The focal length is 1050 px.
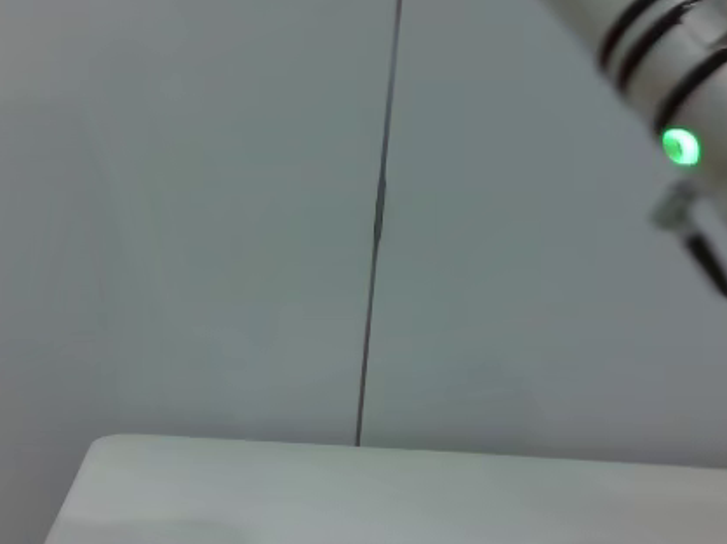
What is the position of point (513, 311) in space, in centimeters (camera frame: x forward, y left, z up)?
(76.2, -10.8, -2.9)

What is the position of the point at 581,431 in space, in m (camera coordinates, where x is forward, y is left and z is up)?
(0.787, -0.161, -0.118)

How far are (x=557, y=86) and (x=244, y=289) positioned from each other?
257 mm

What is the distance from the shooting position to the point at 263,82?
0.705 m

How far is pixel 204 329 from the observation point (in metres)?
0.733

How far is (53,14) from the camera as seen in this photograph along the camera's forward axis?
680 millimetres

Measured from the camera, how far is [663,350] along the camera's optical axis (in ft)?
2.568

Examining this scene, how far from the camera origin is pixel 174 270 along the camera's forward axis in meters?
0.722

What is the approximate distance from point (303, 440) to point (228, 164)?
206 millimetres

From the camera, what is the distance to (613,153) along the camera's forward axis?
746 mm

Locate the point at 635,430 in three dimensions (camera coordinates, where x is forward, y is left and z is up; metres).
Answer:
(0.793, -0.201, -0.117)

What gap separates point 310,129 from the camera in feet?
2.345

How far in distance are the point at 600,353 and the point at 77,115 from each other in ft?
1.334

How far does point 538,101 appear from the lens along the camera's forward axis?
733mm

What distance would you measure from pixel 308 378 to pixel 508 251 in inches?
6.62

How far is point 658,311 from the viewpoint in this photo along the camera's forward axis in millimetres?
775

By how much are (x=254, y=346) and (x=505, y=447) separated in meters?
0.200

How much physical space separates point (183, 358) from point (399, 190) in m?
0.192
